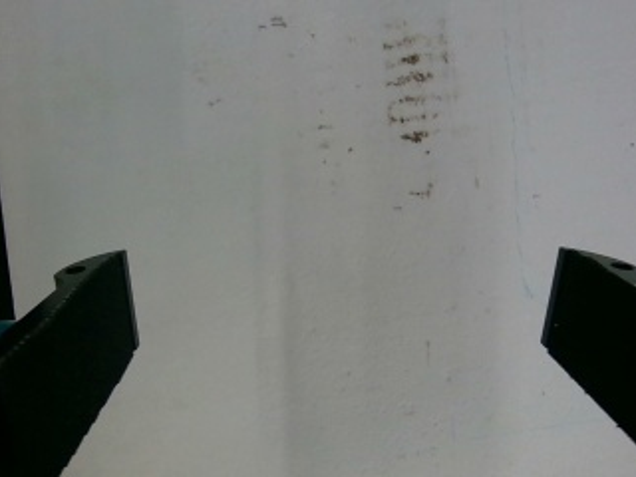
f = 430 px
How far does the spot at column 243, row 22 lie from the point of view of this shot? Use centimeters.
It's roughly 24.4 centimetres from the lens.
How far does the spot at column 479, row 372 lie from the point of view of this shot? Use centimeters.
It's roughly 27.5 centimetres from the lens.
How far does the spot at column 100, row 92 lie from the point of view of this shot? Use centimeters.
It's roughly 23.5 centimetres from the lens.
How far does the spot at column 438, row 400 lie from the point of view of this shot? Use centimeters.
It's roughly 27.2 centimetres from the lens.
